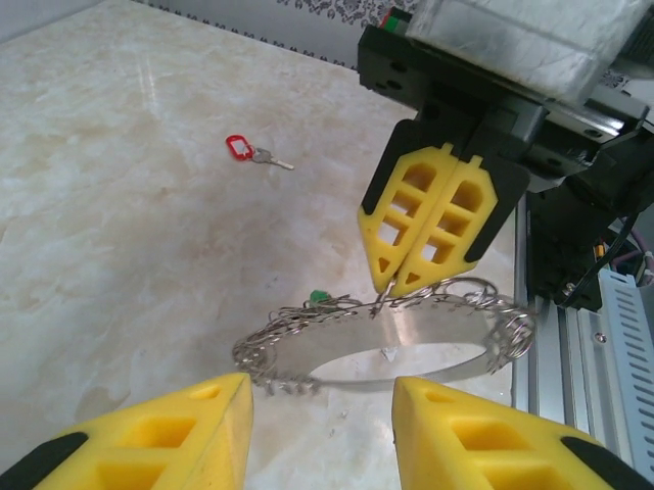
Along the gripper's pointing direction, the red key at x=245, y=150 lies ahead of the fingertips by 0.394 meters.
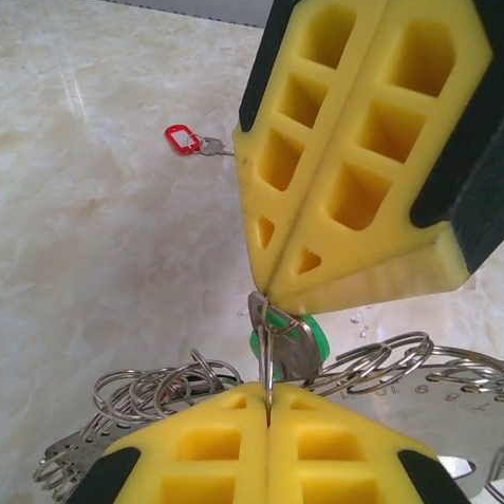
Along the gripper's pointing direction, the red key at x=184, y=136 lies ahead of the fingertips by 0.325 meters.
